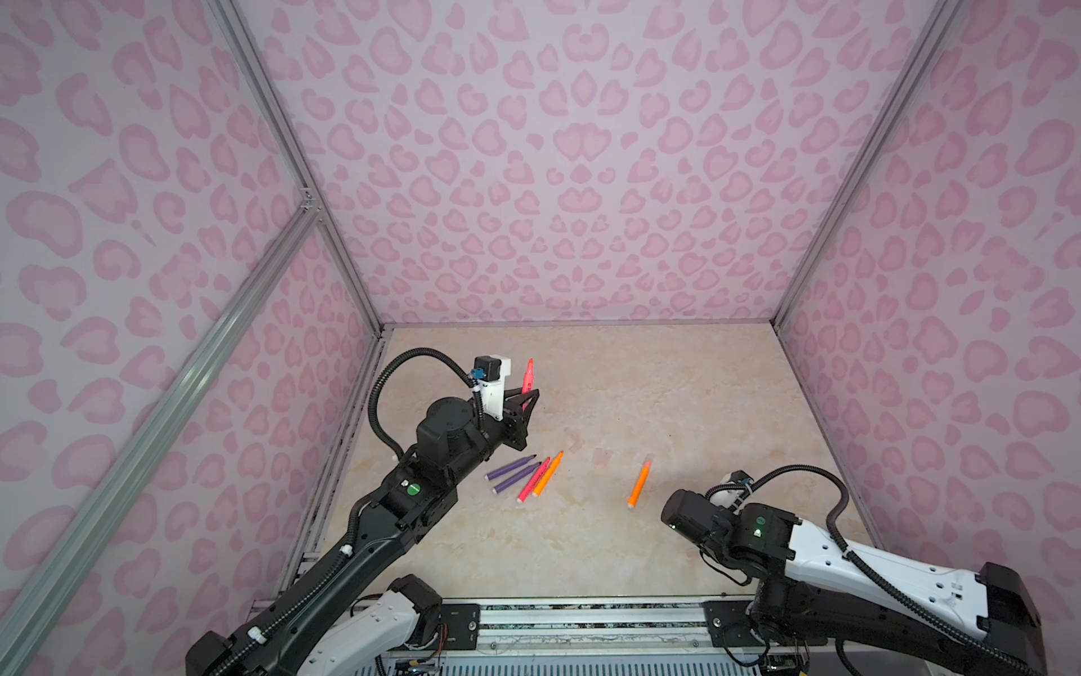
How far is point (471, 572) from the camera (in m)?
0.817
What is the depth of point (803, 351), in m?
1.163
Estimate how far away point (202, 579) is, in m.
0.678
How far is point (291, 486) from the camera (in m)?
0.891
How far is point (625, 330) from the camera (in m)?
1.217
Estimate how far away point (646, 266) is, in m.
1.125
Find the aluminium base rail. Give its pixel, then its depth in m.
(665, 616), 0.759 m
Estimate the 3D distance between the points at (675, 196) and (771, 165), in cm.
20.6
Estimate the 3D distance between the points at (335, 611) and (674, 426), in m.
0.780
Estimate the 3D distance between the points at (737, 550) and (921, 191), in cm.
76.4
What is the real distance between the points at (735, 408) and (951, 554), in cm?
45.4
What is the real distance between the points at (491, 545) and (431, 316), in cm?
68.3
